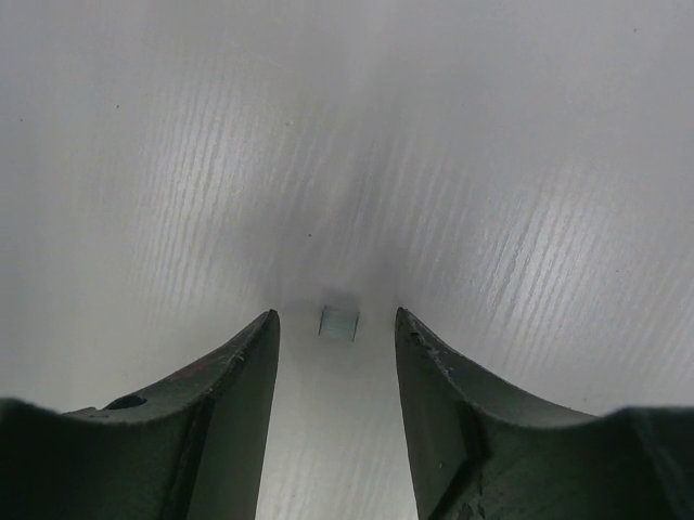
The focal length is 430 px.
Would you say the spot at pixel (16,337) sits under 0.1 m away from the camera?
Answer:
No.
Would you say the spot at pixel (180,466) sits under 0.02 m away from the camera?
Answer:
No.
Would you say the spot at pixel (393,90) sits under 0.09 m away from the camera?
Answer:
No.
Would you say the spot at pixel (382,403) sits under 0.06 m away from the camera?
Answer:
No.
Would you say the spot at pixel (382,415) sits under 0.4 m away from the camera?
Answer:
Yes.
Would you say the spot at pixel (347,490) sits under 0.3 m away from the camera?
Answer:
Yes.
